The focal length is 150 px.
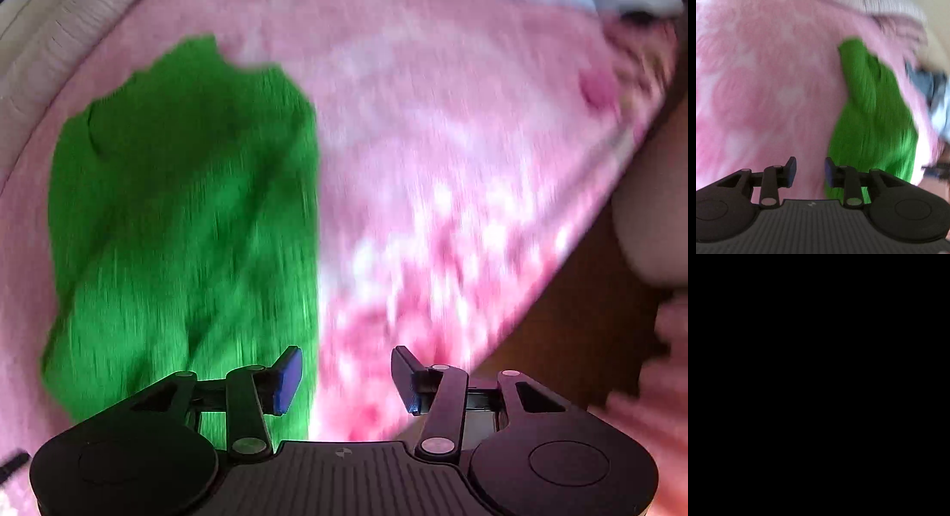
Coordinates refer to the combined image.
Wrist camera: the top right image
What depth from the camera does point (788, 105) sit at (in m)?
0.261

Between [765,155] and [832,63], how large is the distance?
279 millimetres

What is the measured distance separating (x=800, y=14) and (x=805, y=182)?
46.9cm

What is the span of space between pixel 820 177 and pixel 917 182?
450 mm

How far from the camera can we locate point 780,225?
4.5cm

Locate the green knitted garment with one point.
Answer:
(871, 117)

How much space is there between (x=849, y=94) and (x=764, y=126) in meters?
0.220

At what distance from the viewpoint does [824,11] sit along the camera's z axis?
0.420 m

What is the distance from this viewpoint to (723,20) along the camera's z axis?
0.741ft

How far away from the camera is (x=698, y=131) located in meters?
0.168

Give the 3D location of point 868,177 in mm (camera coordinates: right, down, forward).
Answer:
(32, 36, 95)

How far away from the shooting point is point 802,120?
0.876 ft

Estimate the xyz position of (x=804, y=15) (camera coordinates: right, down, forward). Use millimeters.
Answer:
(-51, -358, 364)

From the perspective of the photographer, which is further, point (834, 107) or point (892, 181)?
point (834, 107)

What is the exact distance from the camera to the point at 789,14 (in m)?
0.334

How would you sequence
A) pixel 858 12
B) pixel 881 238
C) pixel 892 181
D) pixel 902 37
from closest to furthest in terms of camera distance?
1. pixel 881 238
2. pixel 892 181
3. pixel 858 12
4. pixel 902 37

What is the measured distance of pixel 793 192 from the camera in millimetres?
227

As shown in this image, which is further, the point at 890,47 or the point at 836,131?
the point at 890,47
